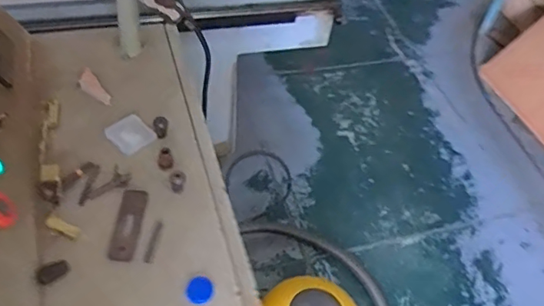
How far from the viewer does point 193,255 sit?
62.3cm

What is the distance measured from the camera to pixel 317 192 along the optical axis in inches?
75.65

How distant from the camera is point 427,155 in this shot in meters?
2.102

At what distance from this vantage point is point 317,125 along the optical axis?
2140mm

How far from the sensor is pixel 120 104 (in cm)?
77.7

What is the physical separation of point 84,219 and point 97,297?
0.103 m

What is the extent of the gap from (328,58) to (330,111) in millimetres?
423

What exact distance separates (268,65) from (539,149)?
1184 mm

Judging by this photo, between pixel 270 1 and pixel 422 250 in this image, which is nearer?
pixel 270 1

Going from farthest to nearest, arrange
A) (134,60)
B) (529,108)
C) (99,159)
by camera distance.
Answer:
(529,108), (134,60), (99,159)

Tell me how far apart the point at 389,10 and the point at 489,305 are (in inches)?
63.20

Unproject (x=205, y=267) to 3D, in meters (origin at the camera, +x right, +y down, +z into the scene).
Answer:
(-0.078, 0.135, 0.616)

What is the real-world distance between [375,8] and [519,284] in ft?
4.951

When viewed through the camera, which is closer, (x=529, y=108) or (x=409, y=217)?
(x=409, y=217)

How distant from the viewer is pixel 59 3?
1.278 metres

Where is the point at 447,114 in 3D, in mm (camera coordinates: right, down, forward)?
(757, -164, 2257)

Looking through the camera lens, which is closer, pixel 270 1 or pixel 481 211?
pixel 270 1

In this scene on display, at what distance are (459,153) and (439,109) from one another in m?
0.246

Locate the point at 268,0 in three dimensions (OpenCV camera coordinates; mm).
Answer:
(-10, -421, 1446)

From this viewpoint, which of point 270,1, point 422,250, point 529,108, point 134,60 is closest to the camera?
point 134,60

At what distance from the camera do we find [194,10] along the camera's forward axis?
136.3cm

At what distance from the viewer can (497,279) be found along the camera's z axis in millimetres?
1750

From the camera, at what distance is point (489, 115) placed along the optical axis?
2.266 m
